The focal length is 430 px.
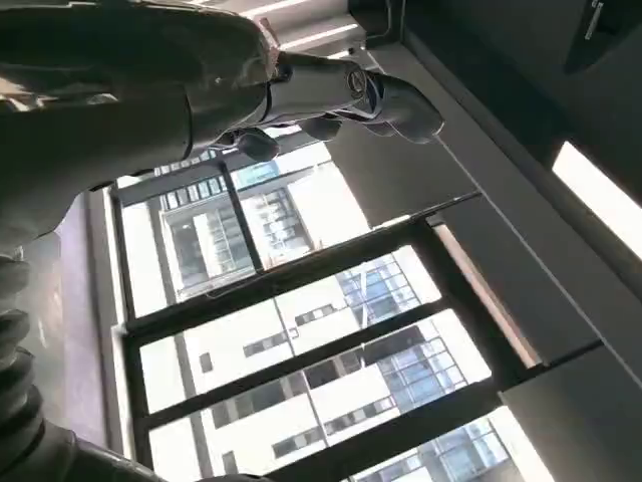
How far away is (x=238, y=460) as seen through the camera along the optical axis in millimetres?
2301

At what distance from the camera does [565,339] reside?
88.78 inches

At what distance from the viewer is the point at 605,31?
0.661 m

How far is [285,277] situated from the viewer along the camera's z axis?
277.2cm

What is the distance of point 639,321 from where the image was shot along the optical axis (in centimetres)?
218.4

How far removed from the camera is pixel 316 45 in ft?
11.334
